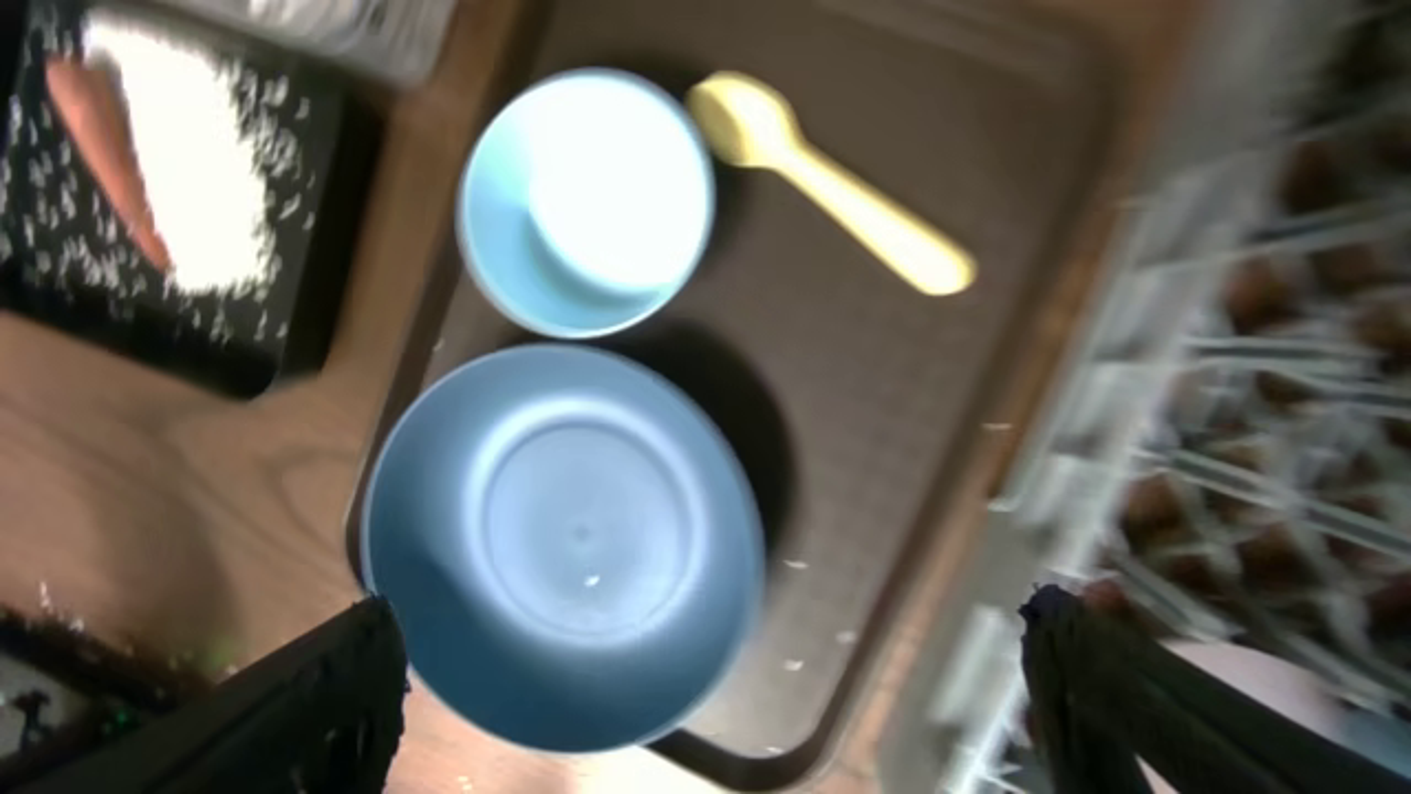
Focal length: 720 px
(1) Determine whether the bowl at x=561, y=539 is wider than 50 centimeters. Write 1 for yes and 0 for no.
Solution: 0
